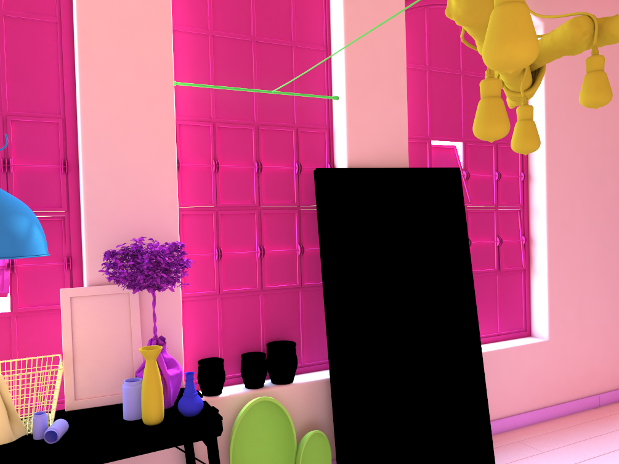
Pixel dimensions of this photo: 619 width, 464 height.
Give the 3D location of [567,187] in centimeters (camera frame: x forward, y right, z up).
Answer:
(499, 236, 40)

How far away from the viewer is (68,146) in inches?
130

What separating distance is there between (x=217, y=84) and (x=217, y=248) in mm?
1122

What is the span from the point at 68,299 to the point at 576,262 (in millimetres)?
4309

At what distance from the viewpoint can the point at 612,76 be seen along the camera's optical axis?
527 cm

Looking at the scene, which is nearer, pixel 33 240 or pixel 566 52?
pixel 566 52

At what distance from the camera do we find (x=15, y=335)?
3186 millimetres

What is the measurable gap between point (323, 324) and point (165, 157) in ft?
5.55

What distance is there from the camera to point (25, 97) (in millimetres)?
3222

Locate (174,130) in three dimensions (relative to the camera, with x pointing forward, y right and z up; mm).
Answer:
(3393, -836, 629)

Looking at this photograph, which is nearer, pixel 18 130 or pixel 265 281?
pixel 18 130

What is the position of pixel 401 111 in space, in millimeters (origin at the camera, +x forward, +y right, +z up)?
(4157, 697, 912)

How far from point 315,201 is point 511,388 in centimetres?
239

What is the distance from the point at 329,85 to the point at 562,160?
235cm

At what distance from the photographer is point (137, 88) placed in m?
3.29

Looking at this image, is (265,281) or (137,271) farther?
(265,281)

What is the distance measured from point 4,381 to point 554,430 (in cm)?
418

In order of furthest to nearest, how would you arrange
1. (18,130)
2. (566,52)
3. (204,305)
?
(204,305)
(18,130)
(566,52)

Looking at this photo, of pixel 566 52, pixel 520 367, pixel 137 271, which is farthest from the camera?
pixel 520 367

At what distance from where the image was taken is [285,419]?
3523 mm

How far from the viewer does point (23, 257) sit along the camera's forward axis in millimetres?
2276

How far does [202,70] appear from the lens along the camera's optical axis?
12.1 ft

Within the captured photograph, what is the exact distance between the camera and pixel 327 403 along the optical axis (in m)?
3.87
